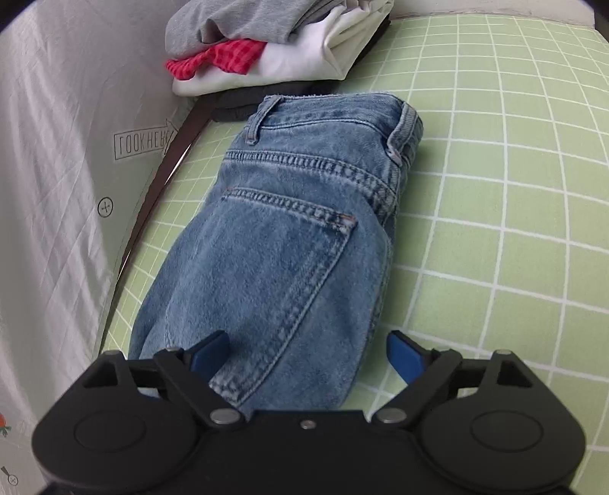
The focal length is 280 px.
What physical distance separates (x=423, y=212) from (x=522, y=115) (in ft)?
0.437

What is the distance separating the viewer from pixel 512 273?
0.131 metres

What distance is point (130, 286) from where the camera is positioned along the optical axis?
0.357m

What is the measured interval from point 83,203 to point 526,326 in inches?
18.88

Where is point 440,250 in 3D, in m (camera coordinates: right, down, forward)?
(0.080, -0.008, 0.161)

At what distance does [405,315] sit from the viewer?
157 millimetres

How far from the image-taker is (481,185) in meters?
0.161

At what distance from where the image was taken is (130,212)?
35.8cm

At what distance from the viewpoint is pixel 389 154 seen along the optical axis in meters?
0.151

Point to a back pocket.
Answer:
[289,236]

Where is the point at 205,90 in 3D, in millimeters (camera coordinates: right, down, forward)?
(-158, -260, 347)

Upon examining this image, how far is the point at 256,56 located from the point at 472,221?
271 millimetres

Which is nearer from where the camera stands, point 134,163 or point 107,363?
point 107,363

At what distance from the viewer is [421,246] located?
169mm

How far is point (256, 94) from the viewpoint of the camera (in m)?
0.312

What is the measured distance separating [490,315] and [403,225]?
0.082 meters

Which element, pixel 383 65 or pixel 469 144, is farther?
pixel 383 65

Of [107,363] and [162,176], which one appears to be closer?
[107,363]
